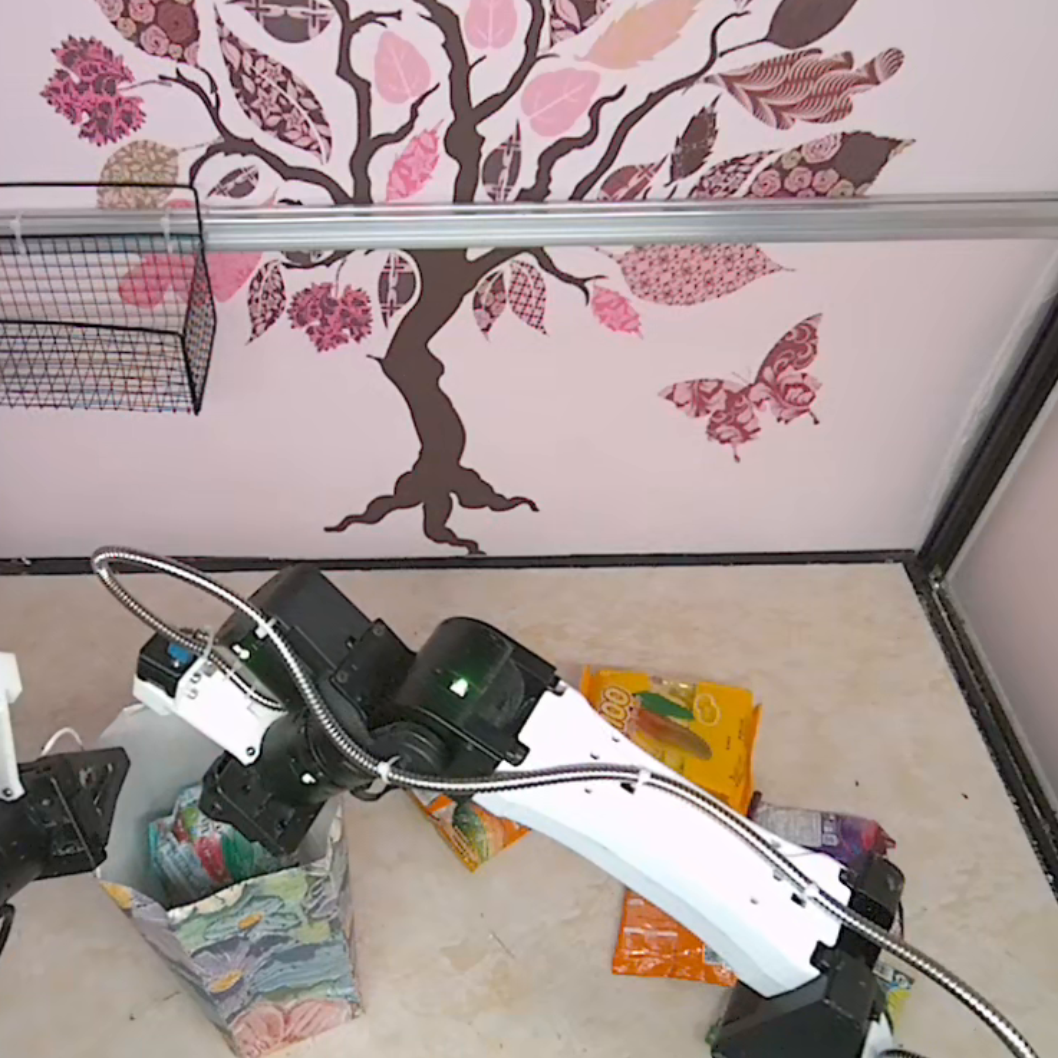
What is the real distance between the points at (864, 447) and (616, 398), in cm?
30.8
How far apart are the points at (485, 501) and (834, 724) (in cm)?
45.4
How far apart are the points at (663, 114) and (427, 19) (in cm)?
21.8
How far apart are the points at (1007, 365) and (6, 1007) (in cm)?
117.3
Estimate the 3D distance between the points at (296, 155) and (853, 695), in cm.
77.5
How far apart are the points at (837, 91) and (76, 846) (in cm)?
85.6
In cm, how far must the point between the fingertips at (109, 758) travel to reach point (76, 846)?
11.0
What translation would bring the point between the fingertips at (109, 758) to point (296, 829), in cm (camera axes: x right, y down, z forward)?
13.4, 3.6, -7.4
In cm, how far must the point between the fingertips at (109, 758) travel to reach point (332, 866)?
16.8
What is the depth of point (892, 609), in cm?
121.1
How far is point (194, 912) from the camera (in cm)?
67.7
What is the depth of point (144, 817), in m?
0.833
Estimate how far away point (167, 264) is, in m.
0.941
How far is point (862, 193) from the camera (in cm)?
94.9
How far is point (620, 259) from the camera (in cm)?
100.7
